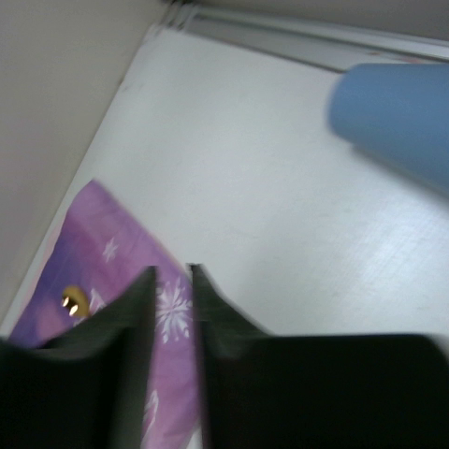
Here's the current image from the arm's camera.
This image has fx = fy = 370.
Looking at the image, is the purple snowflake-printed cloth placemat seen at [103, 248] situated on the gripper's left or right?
left
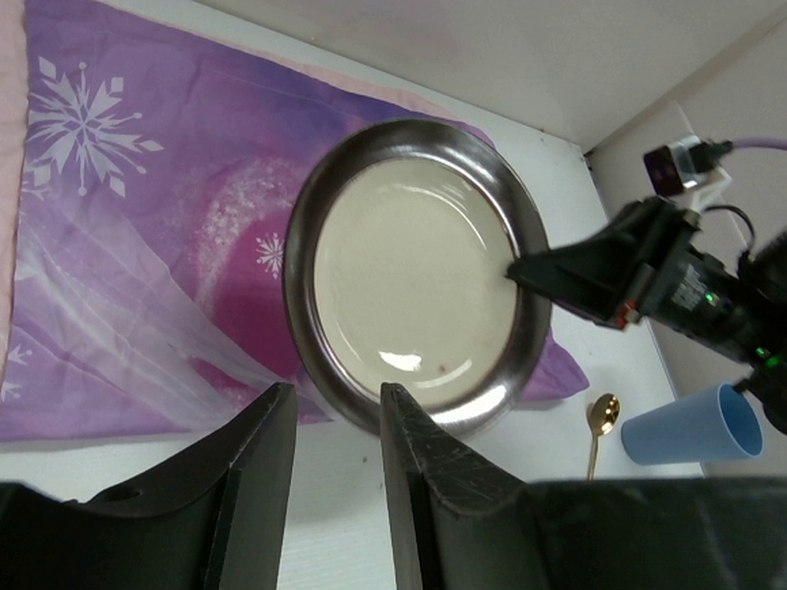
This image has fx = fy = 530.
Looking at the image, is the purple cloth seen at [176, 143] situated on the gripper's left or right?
left
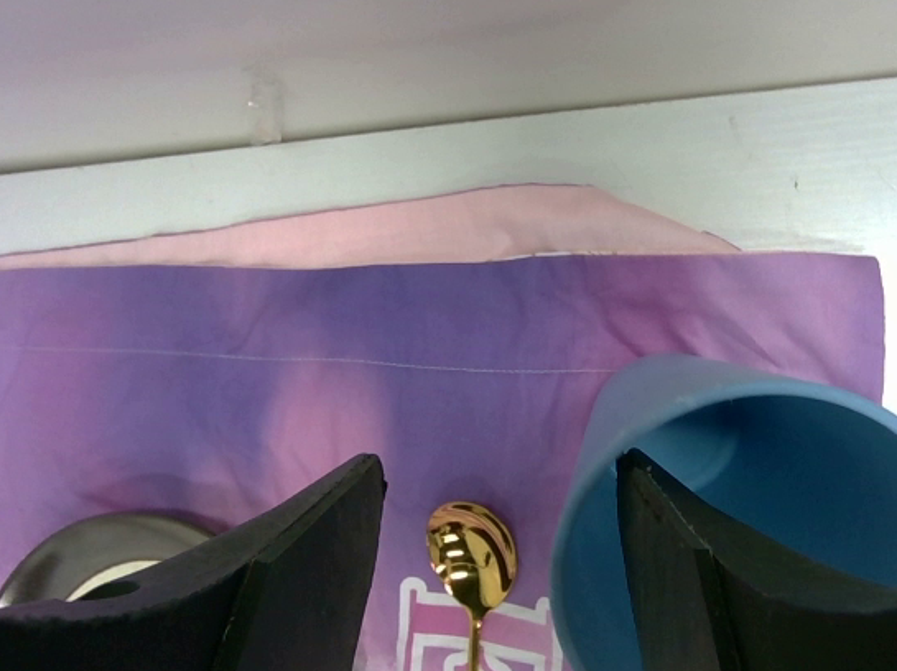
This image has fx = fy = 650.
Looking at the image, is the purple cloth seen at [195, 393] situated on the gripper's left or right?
left
